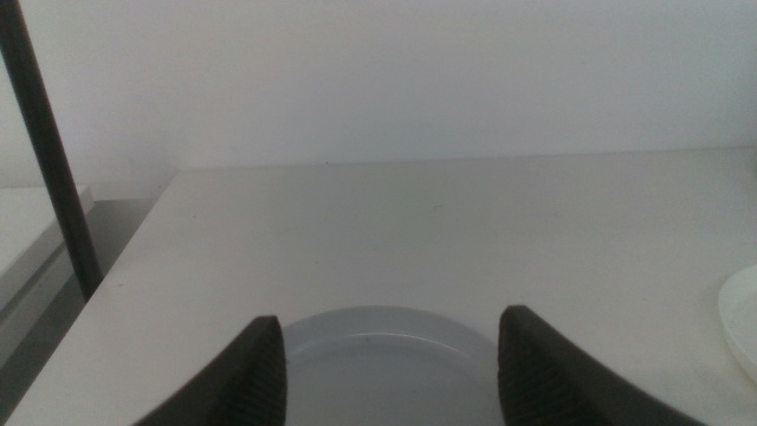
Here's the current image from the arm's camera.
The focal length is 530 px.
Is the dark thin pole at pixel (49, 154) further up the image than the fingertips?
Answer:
Yes
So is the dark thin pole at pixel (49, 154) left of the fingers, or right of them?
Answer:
Left
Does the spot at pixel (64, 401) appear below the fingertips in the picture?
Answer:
Yes
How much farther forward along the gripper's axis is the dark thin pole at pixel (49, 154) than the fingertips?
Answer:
0.286 m
